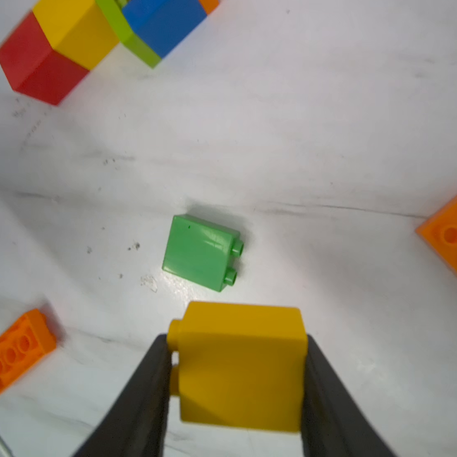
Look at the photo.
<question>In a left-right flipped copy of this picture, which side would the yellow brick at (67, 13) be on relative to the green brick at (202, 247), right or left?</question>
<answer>Right</answer>
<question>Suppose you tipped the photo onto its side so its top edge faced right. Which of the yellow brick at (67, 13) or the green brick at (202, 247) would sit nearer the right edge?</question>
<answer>The yellow brick</answer>
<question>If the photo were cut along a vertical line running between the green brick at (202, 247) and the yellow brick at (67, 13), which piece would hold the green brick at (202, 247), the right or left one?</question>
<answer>Right</answer>
